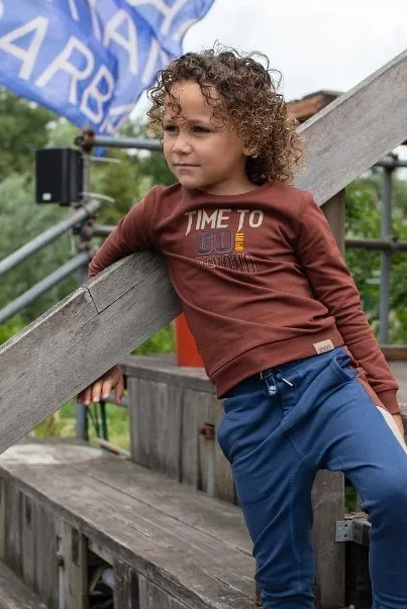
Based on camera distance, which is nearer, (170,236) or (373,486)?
(373,486)

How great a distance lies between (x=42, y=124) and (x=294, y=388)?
46399 millimetres

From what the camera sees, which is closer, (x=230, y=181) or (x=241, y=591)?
(x=230, y=181)

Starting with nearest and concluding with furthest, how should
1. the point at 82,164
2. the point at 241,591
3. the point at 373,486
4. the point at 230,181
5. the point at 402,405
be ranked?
the point at 373,486
the point at 230,181
the point at 241,591
the point at 402,405
the point at 82,164

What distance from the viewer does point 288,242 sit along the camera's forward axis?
166 centimetres

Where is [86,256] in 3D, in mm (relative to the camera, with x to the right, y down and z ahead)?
(-475, -198, 3849)

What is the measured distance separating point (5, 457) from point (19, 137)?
42866 millimetres

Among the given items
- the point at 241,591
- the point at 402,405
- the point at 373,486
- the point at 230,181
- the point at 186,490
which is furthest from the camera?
the point at 186,490

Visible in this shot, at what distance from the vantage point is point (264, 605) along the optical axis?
1.65 metres

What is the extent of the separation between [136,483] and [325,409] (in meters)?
1.84

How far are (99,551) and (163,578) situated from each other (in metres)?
0.53

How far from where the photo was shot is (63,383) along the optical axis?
5.50 ft

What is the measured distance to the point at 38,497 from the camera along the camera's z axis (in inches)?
127

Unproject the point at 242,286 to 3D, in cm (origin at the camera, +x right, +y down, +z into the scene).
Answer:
(7, -3, 162)

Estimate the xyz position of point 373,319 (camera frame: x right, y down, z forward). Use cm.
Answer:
(105, 9, 576)

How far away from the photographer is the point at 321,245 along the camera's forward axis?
1654 millimetres

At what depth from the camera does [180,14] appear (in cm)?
457

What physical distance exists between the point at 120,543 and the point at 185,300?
3.42 ft

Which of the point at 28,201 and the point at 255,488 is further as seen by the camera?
the point at 28,201

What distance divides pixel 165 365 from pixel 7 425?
2.03 meters

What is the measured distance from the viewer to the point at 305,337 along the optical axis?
62.3 inches

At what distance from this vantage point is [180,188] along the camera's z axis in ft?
5.71

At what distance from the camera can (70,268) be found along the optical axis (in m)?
3.65
